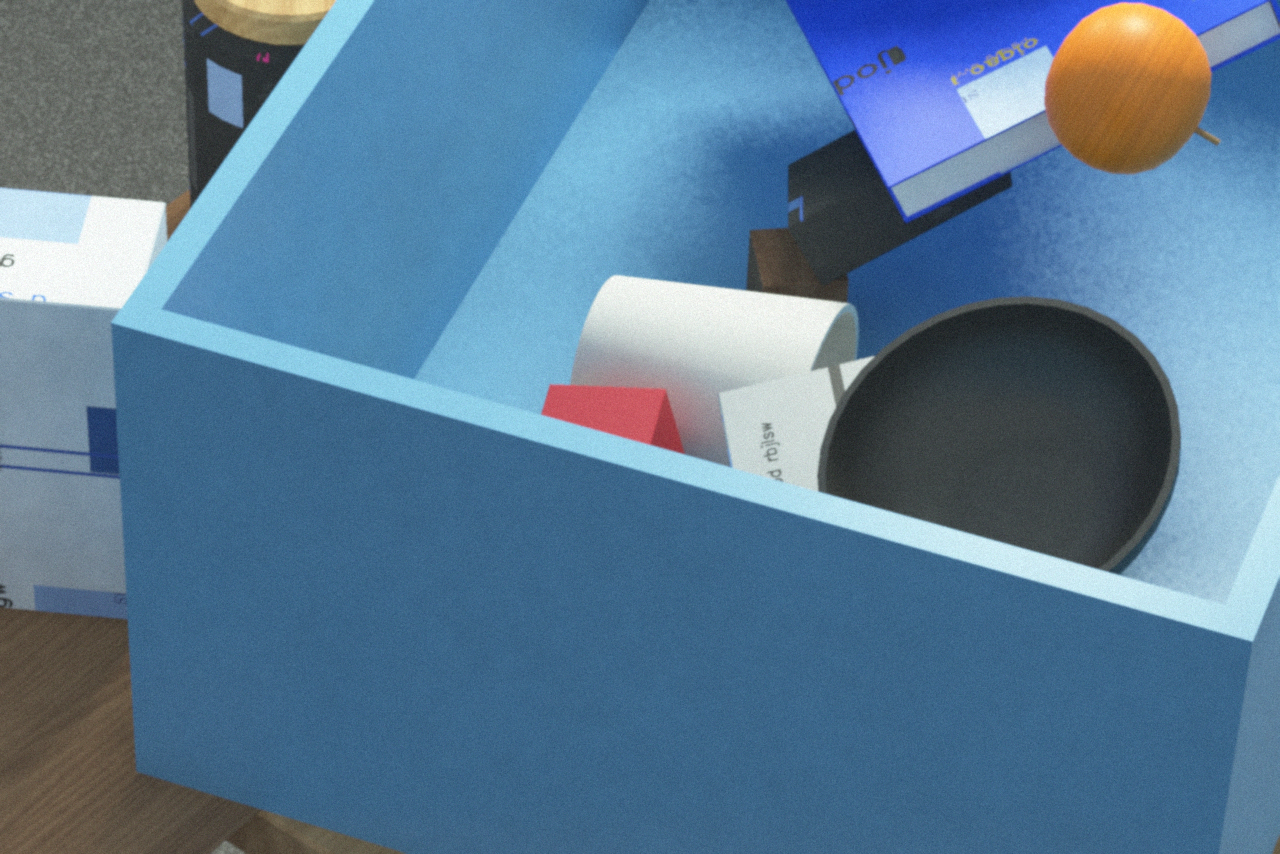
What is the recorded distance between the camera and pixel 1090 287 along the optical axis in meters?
2.043

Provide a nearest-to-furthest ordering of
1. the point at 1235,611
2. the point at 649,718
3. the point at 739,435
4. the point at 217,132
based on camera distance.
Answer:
the point at 1235,611, the point at 649,718, the point at 739,435, the point at 217,132

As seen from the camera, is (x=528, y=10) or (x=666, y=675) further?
(x=528, y=10)

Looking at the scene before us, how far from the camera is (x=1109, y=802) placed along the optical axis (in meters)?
1.656

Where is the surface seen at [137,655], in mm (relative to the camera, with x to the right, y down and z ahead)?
(-181, 82, 1789)

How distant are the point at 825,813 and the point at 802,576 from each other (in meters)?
0.109

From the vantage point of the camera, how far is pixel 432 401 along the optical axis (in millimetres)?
1658

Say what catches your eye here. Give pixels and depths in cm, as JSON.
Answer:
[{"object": "bowl", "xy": [1013, 431], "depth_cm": 174.4}]

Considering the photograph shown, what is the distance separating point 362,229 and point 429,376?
0.425 feet

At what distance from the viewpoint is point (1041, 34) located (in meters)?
1.923

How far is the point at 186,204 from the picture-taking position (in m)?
2.070

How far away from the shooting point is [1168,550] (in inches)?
75.97

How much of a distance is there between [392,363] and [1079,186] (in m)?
0.322

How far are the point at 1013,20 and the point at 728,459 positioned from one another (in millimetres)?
208

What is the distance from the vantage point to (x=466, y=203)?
199.5 centimetres

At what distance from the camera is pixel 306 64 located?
5.868 feet

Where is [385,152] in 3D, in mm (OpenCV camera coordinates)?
(-96, -104, 1877)
